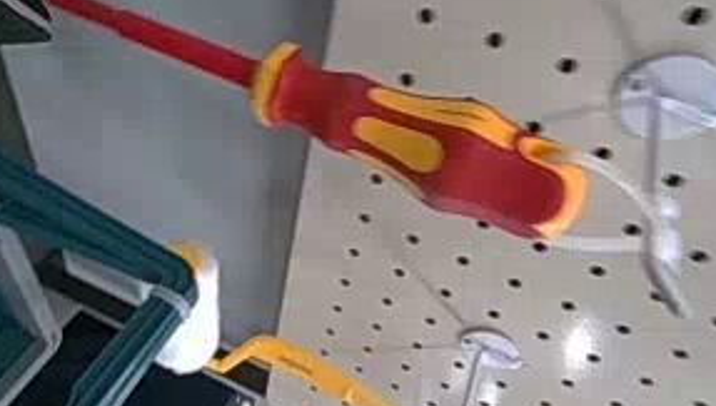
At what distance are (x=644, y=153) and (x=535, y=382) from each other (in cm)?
16.7

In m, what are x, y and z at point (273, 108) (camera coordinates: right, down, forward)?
(-0.026, -0.029, 0.166)

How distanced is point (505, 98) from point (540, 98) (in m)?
0.014

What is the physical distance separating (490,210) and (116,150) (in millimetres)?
330

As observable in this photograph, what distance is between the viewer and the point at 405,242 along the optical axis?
301 millimetres

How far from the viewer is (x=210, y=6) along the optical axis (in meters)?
0.293

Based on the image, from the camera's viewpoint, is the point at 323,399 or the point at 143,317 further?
the point at 323,399

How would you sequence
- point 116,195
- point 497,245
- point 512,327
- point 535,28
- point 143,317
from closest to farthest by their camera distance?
point 143,317 < point 535,28 < point 497,245 < point 512,327 < point 116,195

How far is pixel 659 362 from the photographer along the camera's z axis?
286 millimetres

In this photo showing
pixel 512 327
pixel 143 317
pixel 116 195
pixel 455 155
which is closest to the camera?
pixel 455 155

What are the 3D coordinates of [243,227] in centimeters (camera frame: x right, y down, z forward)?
(-8.5, 1.9, 39.4)

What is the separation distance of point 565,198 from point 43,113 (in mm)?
402

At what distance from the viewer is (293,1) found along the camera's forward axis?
27.5cm

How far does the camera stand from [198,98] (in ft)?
1.101

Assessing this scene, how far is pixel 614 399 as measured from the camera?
1.028 ft

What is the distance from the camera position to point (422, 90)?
0.244m

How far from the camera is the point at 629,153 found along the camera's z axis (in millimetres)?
227

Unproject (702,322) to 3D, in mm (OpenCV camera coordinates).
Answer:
(160, 57, 261)

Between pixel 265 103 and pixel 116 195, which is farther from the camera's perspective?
pixel 116 195

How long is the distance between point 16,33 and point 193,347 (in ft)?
0.686

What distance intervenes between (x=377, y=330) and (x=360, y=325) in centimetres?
1.2

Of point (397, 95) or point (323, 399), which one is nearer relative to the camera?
point (397, 95)

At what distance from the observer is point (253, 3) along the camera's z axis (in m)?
0.283
